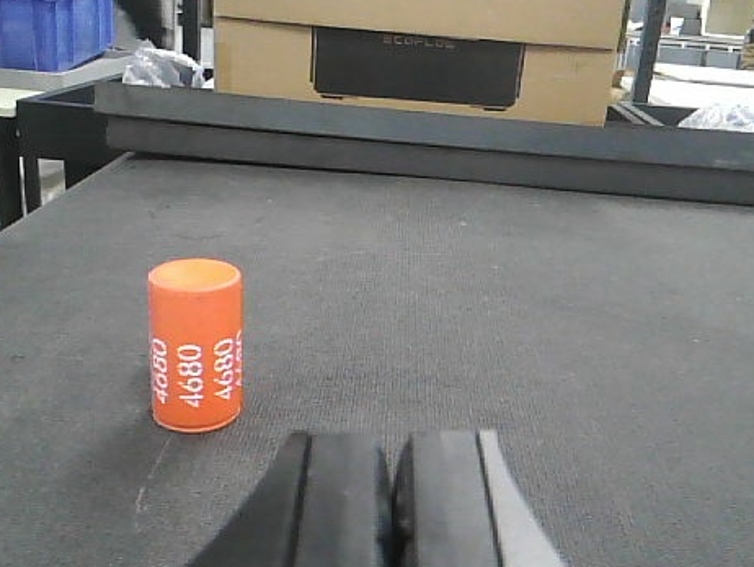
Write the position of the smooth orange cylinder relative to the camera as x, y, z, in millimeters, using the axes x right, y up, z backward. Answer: -88, -18, -389
